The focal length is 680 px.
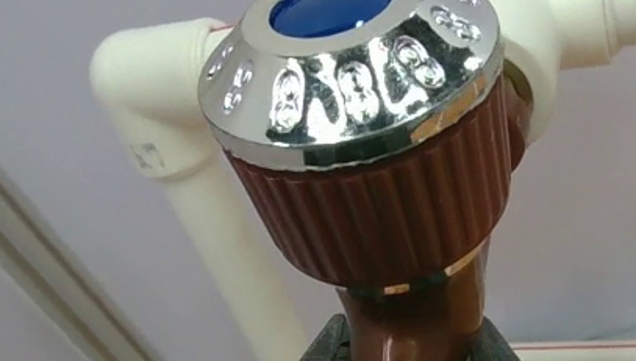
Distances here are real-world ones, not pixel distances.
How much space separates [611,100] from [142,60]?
1.047 ft

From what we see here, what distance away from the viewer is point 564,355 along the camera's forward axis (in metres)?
0.517

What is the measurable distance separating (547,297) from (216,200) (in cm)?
36.8

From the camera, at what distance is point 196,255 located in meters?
0.520

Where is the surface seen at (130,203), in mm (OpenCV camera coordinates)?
(-128, 18, 494)

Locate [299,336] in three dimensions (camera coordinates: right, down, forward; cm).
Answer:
(-0.8, 7.2, 30.8)

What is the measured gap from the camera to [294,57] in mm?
94

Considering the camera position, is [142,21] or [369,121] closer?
[369,121]

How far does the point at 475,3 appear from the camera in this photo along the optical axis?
10.2cm

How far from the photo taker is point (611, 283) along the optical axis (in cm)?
52.6

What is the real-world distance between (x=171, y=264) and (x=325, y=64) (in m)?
0.454

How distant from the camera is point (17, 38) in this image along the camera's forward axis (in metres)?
0.428

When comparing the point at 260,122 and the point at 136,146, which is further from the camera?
the point at 136,146

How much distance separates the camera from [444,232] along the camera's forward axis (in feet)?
0.325

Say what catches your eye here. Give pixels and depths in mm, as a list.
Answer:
- dark brown faucet (369, 207): 94 mm

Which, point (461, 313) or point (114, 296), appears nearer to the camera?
point (461, 313)

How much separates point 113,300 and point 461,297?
1.567 ft

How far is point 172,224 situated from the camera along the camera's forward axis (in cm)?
50.3
